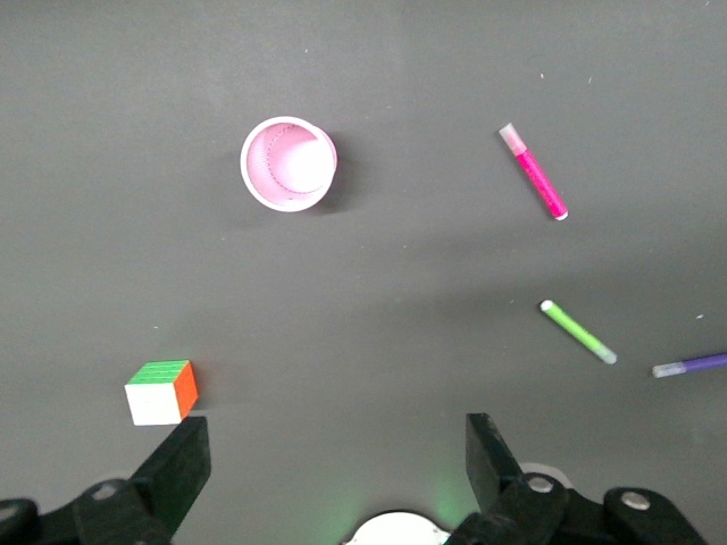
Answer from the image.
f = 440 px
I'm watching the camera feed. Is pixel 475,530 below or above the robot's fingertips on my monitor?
Below.
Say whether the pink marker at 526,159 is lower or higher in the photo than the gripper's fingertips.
Higher.
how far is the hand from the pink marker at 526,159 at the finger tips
442 mm.
